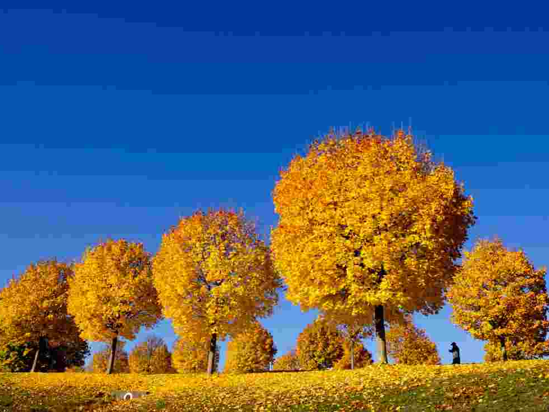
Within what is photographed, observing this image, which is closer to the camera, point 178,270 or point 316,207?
point 316,207

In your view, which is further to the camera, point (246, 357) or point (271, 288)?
point (246, 357)

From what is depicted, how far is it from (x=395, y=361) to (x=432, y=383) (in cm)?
5556

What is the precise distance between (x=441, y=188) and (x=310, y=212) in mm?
8442

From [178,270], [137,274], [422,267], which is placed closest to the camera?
[422,267]

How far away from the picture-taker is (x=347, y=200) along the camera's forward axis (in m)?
33.4

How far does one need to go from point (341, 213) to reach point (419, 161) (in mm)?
7590

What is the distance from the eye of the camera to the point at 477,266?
175 feet

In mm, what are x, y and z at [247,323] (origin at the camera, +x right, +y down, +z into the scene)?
(-2231, 9721, 42556)

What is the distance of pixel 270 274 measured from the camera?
144ft

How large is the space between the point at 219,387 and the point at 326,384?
8.25 meters

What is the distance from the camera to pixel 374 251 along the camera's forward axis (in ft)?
98.3

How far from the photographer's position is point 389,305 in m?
33.9

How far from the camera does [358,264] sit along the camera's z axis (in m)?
32.0

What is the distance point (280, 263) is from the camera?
3497cm

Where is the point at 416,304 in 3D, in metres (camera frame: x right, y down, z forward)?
(9.37, 6.55, 34.06)

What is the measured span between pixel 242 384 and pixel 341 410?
12914 mm

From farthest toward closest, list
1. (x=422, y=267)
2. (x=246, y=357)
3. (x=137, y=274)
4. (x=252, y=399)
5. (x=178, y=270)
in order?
(x=246, y=357), (x=137, y=274), (x=178, y=270), (x=422, y=267), (x=252, y=399)

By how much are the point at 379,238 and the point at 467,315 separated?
91.0 ft

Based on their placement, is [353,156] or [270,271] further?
[270,271]

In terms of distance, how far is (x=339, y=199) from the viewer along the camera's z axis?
3279cm

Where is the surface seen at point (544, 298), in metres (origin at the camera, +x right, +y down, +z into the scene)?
(26.97, 9.28, 51.51)

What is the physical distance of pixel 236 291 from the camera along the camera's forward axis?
41116 millimetres
